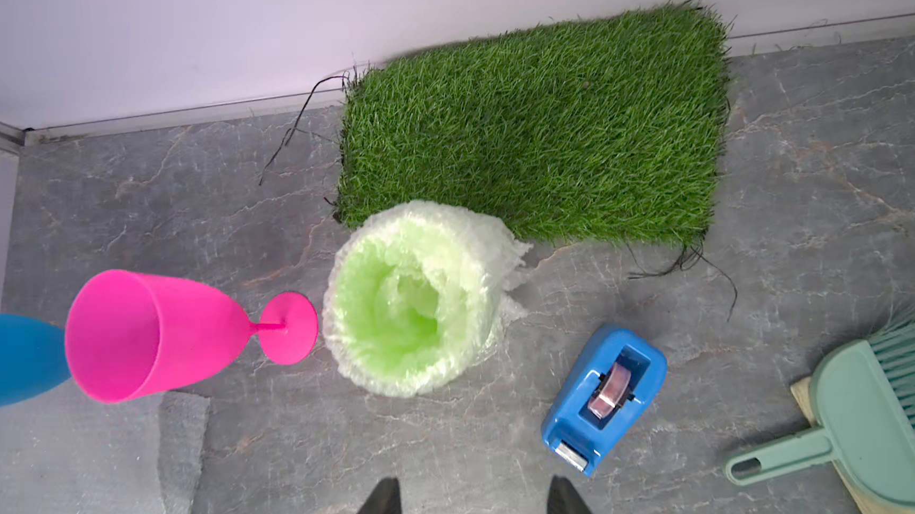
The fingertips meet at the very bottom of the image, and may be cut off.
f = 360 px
Say whether the arm needs to shift left or right to align with the blue tape dispenser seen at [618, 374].
A. right
B. left
A
The hot pink plastic goblet: left or right of the hand?
A. right
B. left
B
Moving forward 28 cm along where it's aimed, does the hand stay short of the blue tape dispenser?
A. No
B. Yes
A
How much reach is still needed along the approach axis to get level with the hot pink plastic goblet?
A. 6.9 cm
B. 14.8 cm
B
